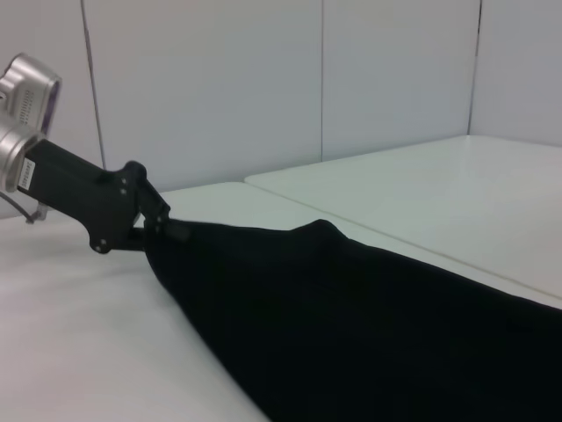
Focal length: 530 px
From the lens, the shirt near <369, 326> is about 40 centimetres away.
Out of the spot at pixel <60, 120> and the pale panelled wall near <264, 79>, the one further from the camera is the pale panelled wall near <264, 79>.
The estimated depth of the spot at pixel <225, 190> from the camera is 80 centimetres.
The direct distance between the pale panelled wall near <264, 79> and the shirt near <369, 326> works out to 57 centimetres.
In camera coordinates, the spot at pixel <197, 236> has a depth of 54 centimetres.
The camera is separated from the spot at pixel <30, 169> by 46 centimetres.
